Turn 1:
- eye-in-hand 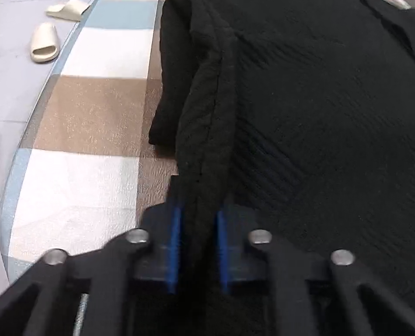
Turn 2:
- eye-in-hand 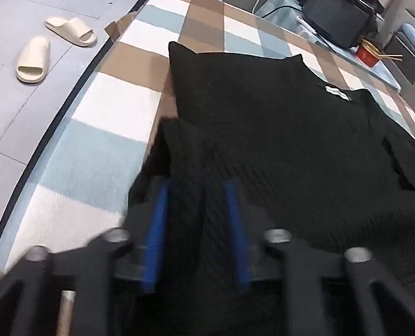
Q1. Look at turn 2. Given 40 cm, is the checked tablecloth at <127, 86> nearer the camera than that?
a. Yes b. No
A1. a.

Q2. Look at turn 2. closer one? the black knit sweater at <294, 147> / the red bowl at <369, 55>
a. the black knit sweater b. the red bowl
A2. a.

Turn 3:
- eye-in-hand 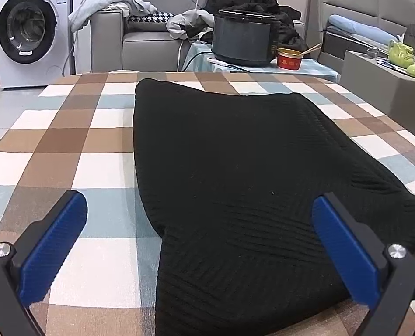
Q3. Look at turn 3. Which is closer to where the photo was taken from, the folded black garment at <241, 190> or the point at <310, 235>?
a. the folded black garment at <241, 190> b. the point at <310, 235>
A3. b.

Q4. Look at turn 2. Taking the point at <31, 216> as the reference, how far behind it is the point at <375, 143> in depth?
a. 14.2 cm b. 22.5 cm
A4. b.

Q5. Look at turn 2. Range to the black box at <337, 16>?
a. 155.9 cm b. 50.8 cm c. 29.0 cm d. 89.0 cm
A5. d.

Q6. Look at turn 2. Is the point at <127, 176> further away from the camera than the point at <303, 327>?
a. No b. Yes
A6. b.

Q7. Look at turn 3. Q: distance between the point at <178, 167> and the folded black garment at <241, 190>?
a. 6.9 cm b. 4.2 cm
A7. a.

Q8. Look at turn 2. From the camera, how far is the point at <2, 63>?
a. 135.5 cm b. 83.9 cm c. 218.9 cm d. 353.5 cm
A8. b.

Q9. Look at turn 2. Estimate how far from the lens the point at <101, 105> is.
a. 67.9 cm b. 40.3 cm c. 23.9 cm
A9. c.

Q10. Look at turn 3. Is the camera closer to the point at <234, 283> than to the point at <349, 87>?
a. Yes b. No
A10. a.

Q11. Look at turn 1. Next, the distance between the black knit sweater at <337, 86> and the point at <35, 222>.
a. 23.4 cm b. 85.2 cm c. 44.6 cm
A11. a.

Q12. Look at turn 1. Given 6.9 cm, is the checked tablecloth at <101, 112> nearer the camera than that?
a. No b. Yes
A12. a.

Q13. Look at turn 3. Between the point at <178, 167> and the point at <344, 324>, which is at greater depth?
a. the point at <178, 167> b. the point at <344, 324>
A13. a.

